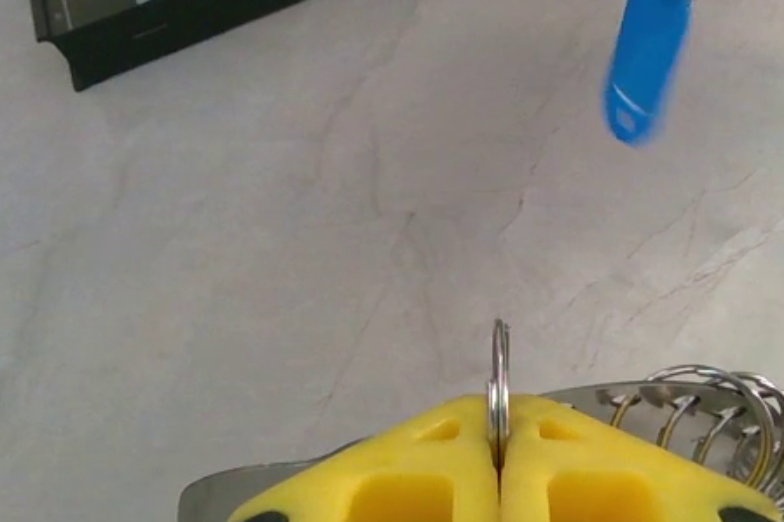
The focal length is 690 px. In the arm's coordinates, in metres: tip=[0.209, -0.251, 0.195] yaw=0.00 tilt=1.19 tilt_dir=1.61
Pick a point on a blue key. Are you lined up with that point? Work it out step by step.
Blue key: at (648, 53)
Spot straight below the gripper: below the picture
Error right in the picture ≈ 0.036 m
Error up in the picture ≈ 0.100 m
Picture right, in the arm's axes = (cos(yaw), sin(yaw)) = (cos(0.00), sin(0.00)) = (1.000, 0.000)
Picture up, in the arm's axes = (-sin(yaw), cos(yaw)) = (0.000, 1.000)
Move = error right · picture right + error up · picture up = 0.036 · (1.000, 0.000) + 0.100 · (0.000, 1.000) = (0.036, 0.100) m
Goal = tip + move = (0.209, -0.251) + (0.036, 0.100) = (0.245, -0.151) m
Length of the move = √(0.036² + 0.100²) = 0.106 m
Lined up (within 0.02 m)? 0.106 ≥ 0.02, so no
